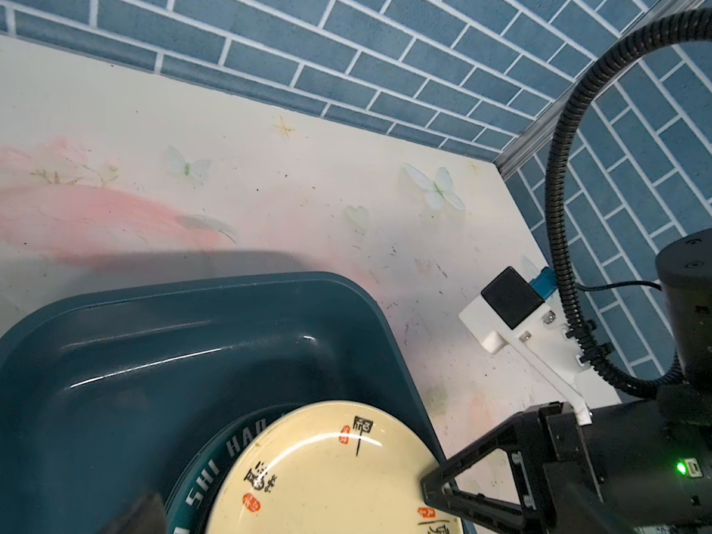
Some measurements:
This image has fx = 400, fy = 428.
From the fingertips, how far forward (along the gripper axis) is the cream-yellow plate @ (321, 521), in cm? Around 10.5 cm forward.
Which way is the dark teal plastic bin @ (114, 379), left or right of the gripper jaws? I'd say left.
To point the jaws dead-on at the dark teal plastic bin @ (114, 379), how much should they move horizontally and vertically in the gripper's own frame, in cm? Shift 16.0 cm left and 8.9 cm down.
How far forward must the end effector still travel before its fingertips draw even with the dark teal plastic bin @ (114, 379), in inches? Approximately 5.9 in.
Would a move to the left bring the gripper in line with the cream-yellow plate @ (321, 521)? Yes.
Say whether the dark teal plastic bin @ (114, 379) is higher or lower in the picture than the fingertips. In the picture, the dark teal plastic bin @ (114, 379) appears higher than the fingertips.
